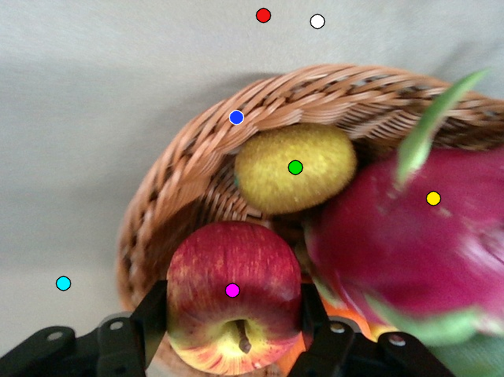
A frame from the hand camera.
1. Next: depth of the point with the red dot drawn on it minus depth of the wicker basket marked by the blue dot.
About 1.5 inches
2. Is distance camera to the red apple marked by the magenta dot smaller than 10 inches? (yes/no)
Yes
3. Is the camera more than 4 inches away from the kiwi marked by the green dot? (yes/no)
Yes
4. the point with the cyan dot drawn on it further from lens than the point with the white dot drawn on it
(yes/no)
Yes
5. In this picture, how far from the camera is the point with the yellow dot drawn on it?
About 5.3 inches
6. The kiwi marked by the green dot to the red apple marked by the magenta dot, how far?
About 2.6 inches
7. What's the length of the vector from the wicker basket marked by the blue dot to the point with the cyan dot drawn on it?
About 7.9 inches
